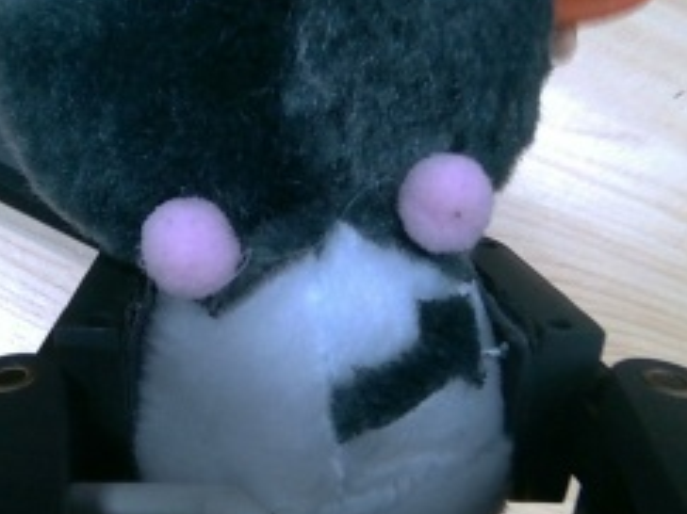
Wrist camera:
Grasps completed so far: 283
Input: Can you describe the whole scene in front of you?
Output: A fuzzy toy with a dark upper part and a white lower part fills most of the view, with two round pink pom-poms and a dark patch on the white area. Black gripper parts are on either side of it. Behind it is a pale surface that looks like wood grain, and a bit of something orange shows at the top right.
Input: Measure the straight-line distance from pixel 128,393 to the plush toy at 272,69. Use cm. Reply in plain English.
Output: The real-world distance between pixel 128,393 and the plush toy at 272,69 is approximately 4.3 cm.
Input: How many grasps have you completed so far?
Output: 283 grasps
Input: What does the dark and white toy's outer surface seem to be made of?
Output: Soft, fuzzy plush fabric
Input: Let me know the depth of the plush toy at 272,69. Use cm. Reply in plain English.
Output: The estimated depth of the plush toy at 272,69 from the camera is 6.7 cm.
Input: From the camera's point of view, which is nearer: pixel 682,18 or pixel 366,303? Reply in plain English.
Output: Of pixel 682,18 and pixel 366,303, the one in front from the camera's view is pixel 366,303.
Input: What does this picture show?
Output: It shows a close-up of a dark and white plush toy with two pink pom-poms, between the black jaws of your gripper.
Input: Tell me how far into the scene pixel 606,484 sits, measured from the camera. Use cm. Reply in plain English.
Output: The scene depth at pixel 606,484 is 7.3 cm.
